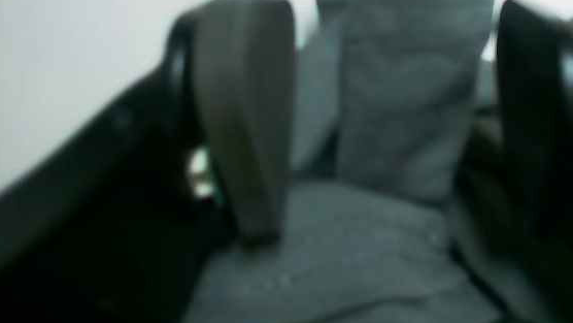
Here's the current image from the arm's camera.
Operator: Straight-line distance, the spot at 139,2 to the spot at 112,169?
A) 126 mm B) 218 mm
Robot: A
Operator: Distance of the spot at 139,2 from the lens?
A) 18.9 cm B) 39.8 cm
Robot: A
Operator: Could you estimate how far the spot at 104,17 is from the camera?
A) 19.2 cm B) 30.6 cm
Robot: A
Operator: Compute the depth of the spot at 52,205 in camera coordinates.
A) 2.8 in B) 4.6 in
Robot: A
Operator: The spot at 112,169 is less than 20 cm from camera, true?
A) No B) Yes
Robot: B
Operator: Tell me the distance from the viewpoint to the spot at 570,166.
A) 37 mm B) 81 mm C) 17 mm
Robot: B
